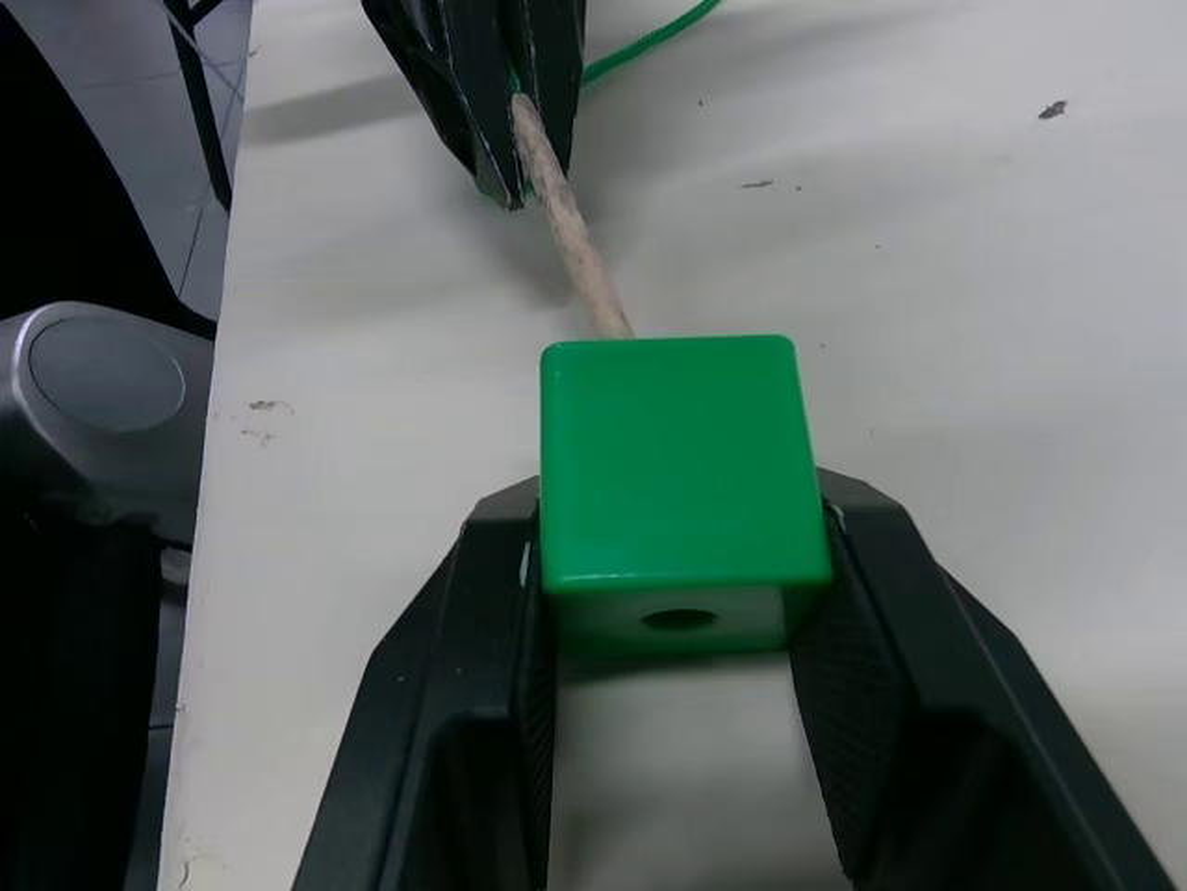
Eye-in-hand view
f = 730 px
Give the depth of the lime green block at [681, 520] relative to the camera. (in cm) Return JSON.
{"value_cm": 7.1}
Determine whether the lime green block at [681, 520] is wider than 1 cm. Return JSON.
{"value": true}
